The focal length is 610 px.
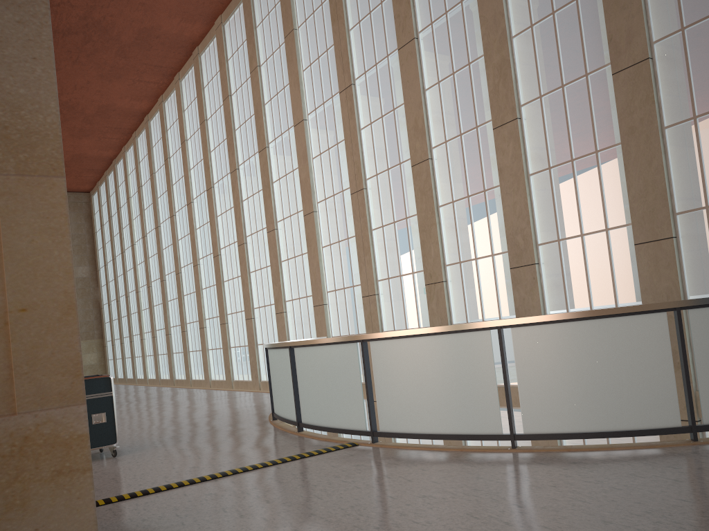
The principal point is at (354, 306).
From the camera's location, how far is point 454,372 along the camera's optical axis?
8747 mm

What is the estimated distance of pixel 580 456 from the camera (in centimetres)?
751

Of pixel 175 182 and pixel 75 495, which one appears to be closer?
pixel 75 495

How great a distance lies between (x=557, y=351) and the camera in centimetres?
803

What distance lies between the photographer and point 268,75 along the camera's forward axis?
25.4 meters

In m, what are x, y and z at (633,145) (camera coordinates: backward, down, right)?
(-12.18, -3.19, 5.55)

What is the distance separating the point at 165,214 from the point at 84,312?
22346mm

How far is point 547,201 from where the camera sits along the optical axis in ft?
46.6

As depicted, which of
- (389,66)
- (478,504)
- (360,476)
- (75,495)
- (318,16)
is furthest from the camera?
(318,16)

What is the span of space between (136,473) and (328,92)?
1600 cm

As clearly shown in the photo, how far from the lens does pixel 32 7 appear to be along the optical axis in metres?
5.57

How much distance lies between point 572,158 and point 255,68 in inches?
666

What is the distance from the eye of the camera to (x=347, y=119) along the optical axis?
20566mm

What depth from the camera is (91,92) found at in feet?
117

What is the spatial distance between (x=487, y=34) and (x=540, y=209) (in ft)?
15.3

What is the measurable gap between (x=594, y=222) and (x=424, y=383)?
6.55 meters

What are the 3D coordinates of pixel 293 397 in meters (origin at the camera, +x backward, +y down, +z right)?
(-12.01, 1.81, -1.20)

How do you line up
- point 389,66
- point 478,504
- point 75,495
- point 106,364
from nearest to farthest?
point 75,495, point 478,504, point 389,66, point 106,364

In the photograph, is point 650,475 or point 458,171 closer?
point 650,475

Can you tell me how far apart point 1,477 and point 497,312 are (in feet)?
41.3

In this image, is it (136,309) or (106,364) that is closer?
(136,309)

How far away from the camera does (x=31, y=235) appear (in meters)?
5.38

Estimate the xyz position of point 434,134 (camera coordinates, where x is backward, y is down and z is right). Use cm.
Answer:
(-1724, -482, 225)
